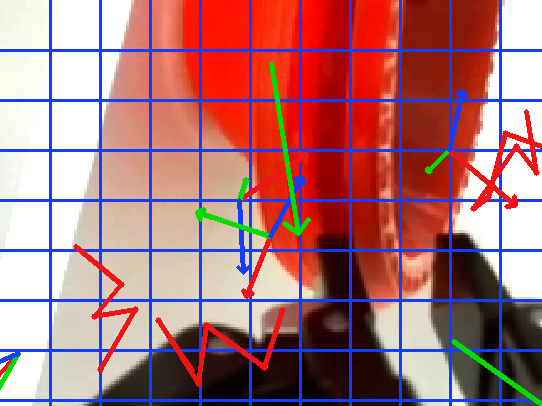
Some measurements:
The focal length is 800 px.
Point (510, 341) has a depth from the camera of 12.6cm.
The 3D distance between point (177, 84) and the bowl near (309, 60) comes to 6.4cm.
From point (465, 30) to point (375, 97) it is 11.0cm.
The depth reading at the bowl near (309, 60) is 16.1cm.
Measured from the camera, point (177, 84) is 21.5cm away.
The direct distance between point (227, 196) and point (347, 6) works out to 10.8cm.
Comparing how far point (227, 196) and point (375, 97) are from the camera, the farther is point (227, 196).
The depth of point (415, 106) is 25.7cm.
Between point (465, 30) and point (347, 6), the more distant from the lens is point (465, 30).
